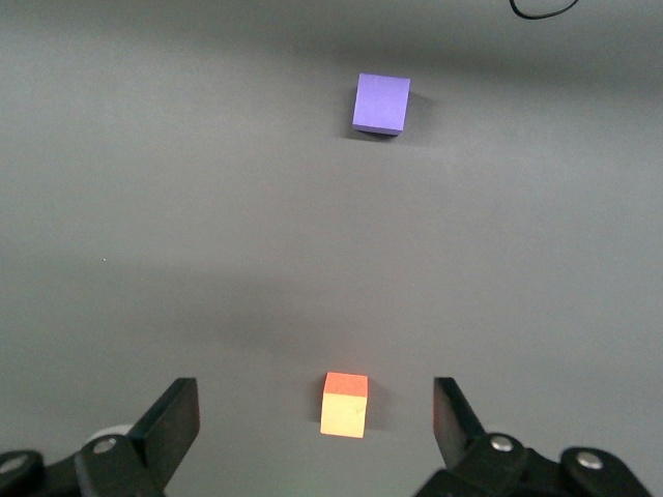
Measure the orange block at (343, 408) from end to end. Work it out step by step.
Real size ≈ 8.6 cm
Edges: (341, 436), (347, 374)
Size in the image = √((347 - 341)² + (436 - 374)²) = 62 px
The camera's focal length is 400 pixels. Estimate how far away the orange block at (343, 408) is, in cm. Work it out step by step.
Depth = focal length · real size / size in the image = 400 · 8.6 / 62 = 55.5 cm
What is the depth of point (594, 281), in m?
0.55
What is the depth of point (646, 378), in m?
0.57
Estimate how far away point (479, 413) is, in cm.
59.9
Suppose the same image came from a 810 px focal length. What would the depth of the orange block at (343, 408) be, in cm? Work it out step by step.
Depth = focal length · real size / size in the image = 810 · 8.6 / 62 = 112.4 cm
